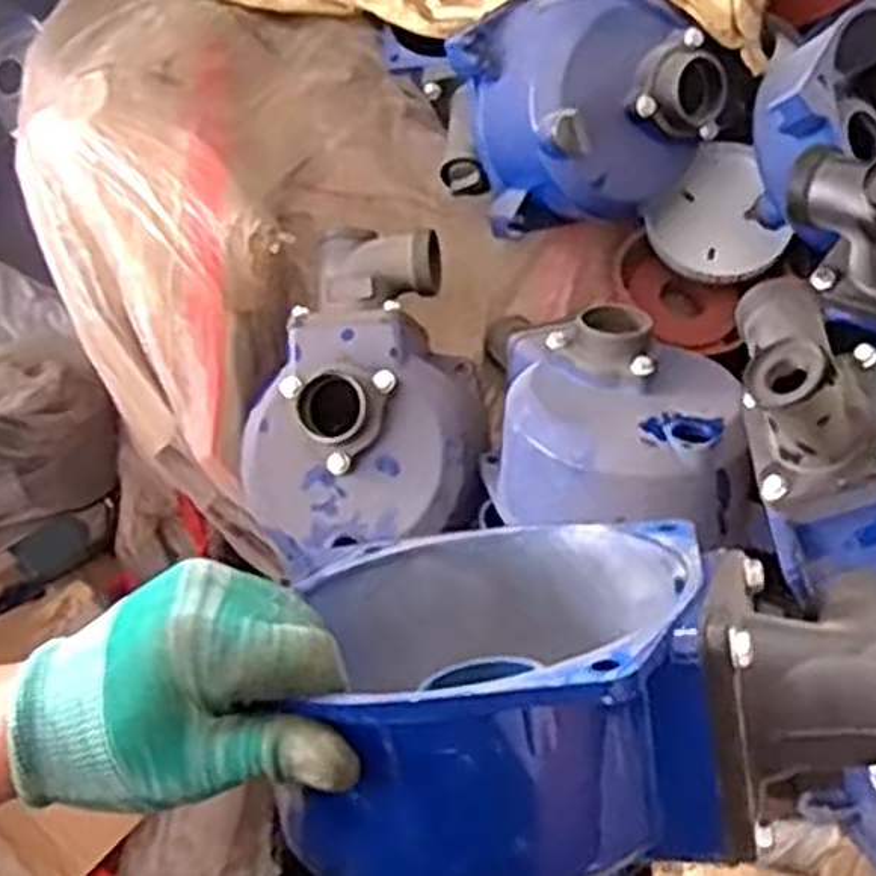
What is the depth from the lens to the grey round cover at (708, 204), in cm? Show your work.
Opposite edges: (701, 144), (764, 273)
True size across the view ≈ 13.3 cm
Apparent size = √((764 - 701)² + (273 - 144)²) = 144 px
Focal length ≈ 1070 px
Distance = focal length × true size / apparent size = 1070 × 13.3 / 144 = 98.8 cm
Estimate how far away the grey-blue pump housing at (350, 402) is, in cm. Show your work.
Opposite edges: (359, 229), (359, 545)
True size across the view ≈ 26.5 cm
Apparent size = 545 - 229 = 316 px
Distance = focal length × true size / apparent size = 1070 × 26.5 / 316 = 89.7 cm
